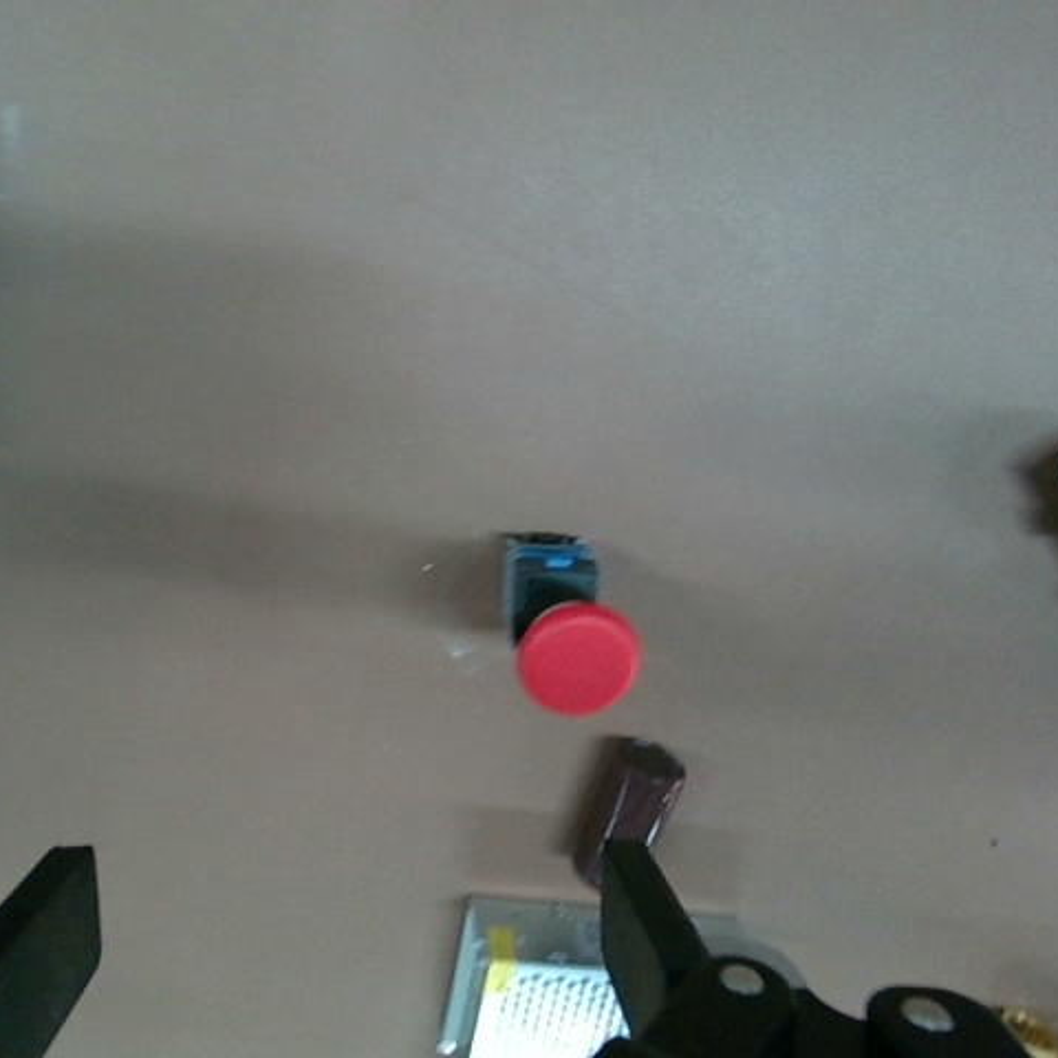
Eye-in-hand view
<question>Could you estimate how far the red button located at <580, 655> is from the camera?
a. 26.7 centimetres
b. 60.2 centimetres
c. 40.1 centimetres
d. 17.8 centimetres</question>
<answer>a</answer>
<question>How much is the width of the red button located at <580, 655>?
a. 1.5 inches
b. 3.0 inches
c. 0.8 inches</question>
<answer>a</answer>
